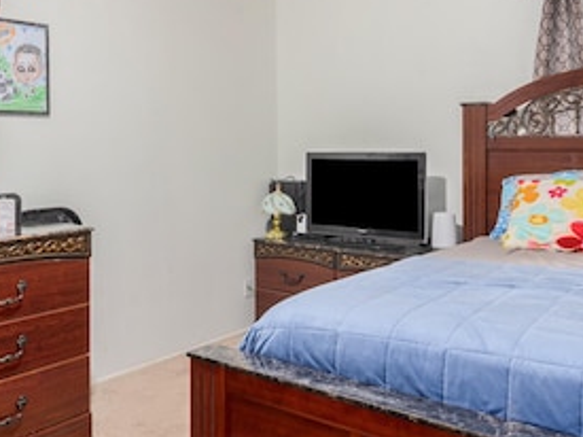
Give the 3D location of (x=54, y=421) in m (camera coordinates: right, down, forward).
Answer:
(-0.98, 0.82, 2.77)

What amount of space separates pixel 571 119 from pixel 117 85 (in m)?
2.40

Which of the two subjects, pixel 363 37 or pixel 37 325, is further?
pixel 363 37

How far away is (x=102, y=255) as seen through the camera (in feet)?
11.8

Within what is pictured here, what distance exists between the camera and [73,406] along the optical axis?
9.34 feet

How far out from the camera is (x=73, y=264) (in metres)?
2.80

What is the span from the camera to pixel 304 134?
4696 mm

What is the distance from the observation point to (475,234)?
3.72m

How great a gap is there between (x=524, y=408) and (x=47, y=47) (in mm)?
2671

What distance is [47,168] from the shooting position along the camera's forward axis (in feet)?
10.7

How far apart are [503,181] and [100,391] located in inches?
93.1

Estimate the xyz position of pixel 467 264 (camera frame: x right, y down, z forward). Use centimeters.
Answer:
(66, 16, 260)

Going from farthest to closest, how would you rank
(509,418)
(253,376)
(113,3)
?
1. (113,3)
2. (253,376)
3. (509,418)

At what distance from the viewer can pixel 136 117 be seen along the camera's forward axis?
12.2 feet

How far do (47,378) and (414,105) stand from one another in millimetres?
2668

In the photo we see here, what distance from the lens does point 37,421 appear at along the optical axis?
2.71 m

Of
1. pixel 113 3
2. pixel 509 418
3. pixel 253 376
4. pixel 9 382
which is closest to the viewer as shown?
pixel 509 418

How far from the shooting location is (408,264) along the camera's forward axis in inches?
102

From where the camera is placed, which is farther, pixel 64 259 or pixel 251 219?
pixel 251 219

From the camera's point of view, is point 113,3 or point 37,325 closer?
point 37,325

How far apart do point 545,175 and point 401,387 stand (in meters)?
2.02

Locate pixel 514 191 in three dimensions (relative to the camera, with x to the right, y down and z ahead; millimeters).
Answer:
(1063, -141, 3300)

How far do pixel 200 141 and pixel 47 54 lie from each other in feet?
4.00
